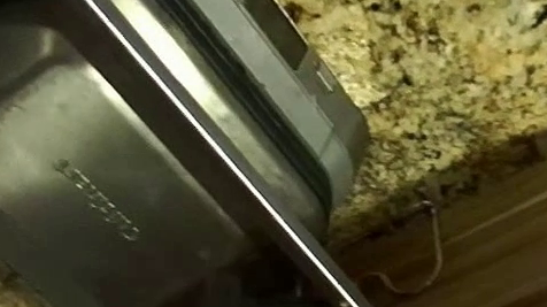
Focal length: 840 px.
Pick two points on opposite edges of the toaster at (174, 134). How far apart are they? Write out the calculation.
Physical size ≈ 27.8 cm
Endpoints: (18, 273), (295, 28)
Size in the image = √((295 - 18)² + (273 - 28)²) = 370 px
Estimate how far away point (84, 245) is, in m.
0.613
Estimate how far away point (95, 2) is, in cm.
46.6
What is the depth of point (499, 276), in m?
0.634
